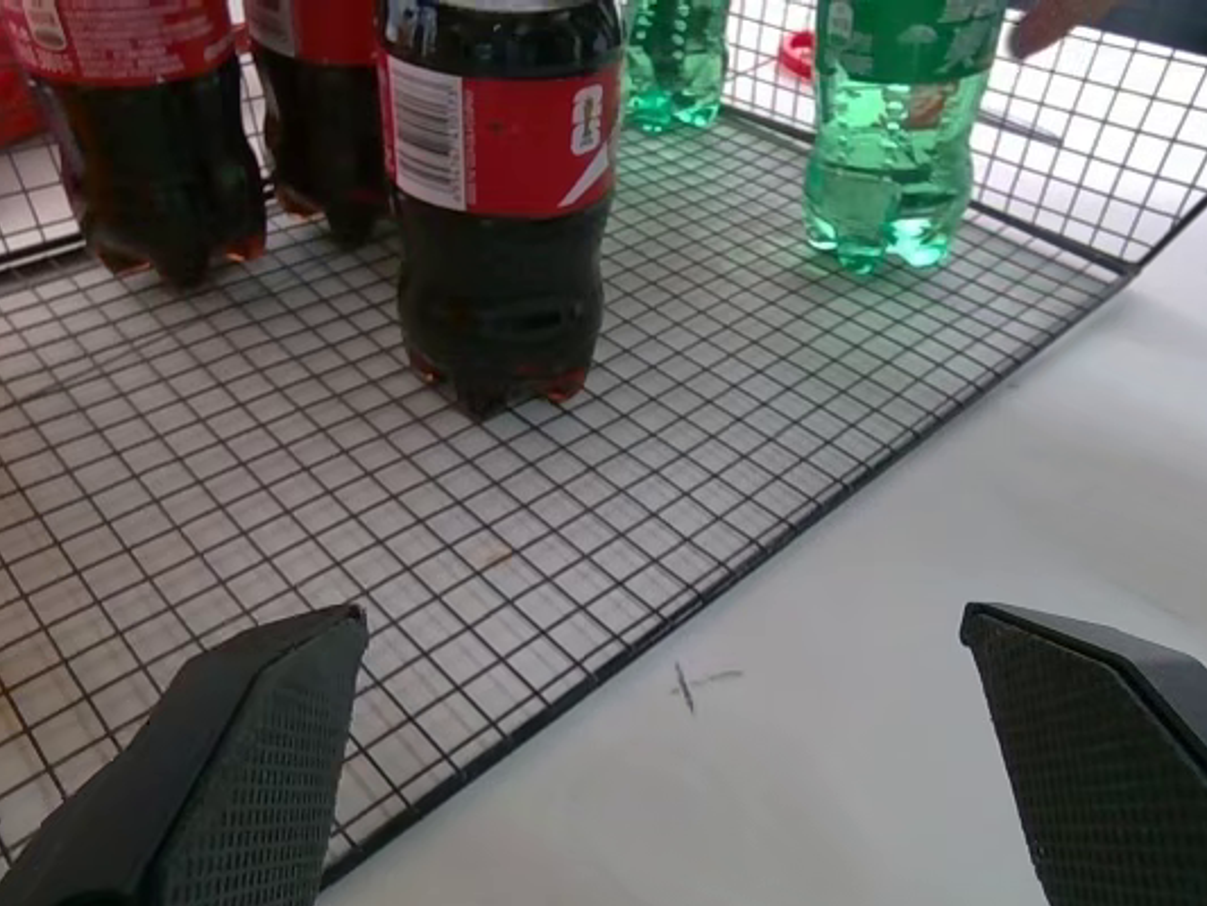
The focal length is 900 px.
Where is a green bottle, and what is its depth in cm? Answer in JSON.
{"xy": [678, 35], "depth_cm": 39.4}
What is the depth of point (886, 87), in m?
0.29
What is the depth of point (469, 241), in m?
0.22
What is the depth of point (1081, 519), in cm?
25.2
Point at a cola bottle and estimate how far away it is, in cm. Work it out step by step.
Position in the image: (139, 80)
Opposite edges: (60, 150), (240, 116)
Apparent size = √((240 − 60)² + (150 − 116)²) = 183 px
Real size ≈ 5.4 cm
Depth = focal length × real size / apparent size = 900 × 5.4 / 183 = 26.6 cm
